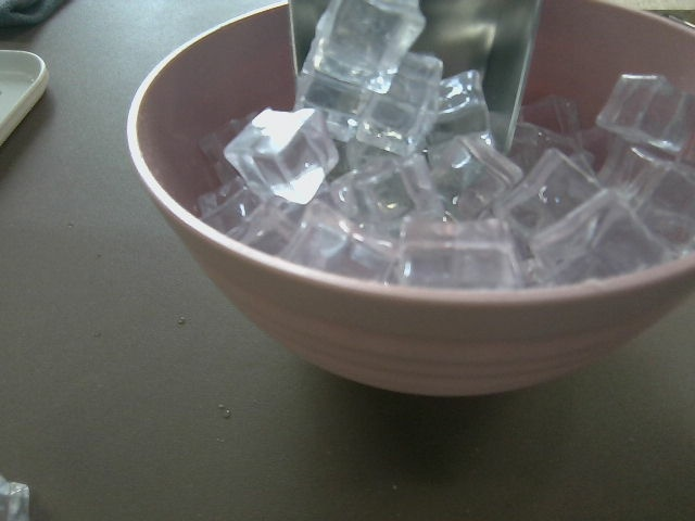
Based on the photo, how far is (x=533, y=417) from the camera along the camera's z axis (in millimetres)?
204

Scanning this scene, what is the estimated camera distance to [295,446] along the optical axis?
0.20 meters

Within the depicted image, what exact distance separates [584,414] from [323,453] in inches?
4.18

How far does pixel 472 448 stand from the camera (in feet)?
0.65

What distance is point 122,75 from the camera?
351 mm

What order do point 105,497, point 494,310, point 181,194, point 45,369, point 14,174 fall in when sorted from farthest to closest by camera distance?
point 14,174, point 45,369, point 105,497, point 181,194, point 494,310

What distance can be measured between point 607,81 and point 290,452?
0.20 metres

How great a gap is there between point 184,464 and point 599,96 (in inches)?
8.97

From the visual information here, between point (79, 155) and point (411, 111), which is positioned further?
point (79, 155)

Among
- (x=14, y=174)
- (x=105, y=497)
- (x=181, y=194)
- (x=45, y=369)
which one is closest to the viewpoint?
(x=181, y=194)

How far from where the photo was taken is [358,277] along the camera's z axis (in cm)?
15.2

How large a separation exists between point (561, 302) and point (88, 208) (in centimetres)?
26.1

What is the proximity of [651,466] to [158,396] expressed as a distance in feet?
0.65

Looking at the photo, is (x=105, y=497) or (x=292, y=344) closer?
(x=292, y=344)

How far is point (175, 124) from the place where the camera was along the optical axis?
175mm

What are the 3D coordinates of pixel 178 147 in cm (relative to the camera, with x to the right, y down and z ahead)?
(-5.9, -4.1, 17.6)

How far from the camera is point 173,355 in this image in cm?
22.6

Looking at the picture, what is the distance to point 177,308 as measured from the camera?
24.0 centimetres

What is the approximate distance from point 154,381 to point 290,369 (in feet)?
0.19

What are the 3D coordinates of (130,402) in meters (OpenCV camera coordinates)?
(-0.092, 0.059, 0.214)

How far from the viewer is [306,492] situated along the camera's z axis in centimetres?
19.1

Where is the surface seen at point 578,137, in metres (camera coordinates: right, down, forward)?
(0.099, -0.054, 0.217)

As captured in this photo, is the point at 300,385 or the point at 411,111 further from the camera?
the point at 300,385
